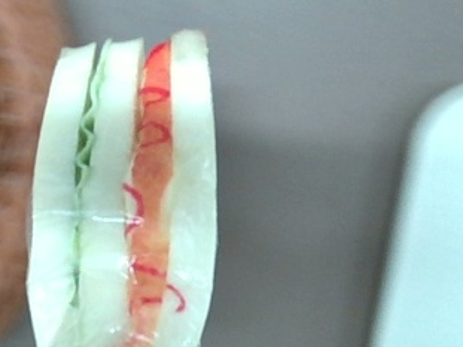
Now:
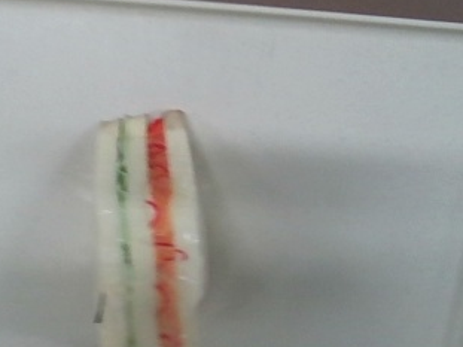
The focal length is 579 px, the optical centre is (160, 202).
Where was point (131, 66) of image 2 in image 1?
out of view
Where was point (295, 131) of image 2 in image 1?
out of view
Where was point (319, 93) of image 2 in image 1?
out of view
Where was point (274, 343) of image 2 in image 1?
out of view
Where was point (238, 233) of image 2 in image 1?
out of view
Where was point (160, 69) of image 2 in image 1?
out of view
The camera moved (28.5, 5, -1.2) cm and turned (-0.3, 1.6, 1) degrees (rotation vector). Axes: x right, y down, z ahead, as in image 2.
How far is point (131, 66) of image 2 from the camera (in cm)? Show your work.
Match in image 1: out of view, so can't triangulate
Estimated depth ≈ 31.2 cm
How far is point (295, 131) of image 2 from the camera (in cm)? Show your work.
Match in image 1: out of view, so can't triangulate
Estimated depth ≈ 32.2 cm
